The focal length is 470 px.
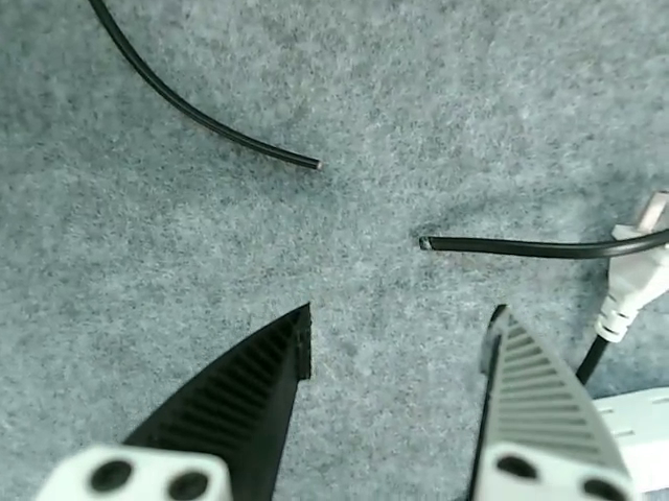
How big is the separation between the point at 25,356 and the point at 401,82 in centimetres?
18.5

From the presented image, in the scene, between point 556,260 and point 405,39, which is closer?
point 405,39

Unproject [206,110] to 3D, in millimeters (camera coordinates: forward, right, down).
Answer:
(157, -42, -47)

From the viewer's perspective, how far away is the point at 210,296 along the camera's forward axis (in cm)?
18.1

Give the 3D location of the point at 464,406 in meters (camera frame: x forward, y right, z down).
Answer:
(0.190, 0.053, 0.063)

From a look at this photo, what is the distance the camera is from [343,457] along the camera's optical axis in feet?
0.669

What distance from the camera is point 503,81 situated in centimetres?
14.8

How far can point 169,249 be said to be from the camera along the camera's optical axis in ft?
0.576

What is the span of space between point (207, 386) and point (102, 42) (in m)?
0.120

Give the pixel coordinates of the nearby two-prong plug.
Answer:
(638, 277)

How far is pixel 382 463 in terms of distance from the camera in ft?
0.668

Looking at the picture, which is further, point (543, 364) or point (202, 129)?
point (202, 129)

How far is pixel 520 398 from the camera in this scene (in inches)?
3.58

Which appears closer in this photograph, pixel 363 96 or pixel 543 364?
pixel 543 364

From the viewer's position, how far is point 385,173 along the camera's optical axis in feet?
0.527

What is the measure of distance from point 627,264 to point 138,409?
0.644 ft

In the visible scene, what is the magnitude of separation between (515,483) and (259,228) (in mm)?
121

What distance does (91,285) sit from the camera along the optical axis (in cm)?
18.3
